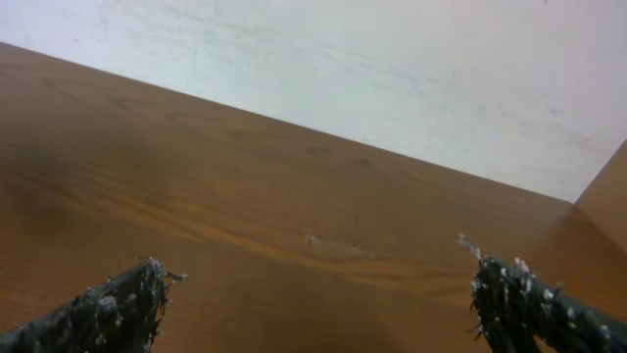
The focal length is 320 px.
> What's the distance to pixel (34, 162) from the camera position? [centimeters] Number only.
34.6
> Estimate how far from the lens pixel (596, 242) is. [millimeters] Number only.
539
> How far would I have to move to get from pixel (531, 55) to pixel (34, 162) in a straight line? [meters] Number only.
0.721
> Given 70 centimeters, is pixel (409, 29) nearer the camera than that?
yes
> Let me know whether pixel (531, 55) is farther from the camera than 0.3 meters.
yes
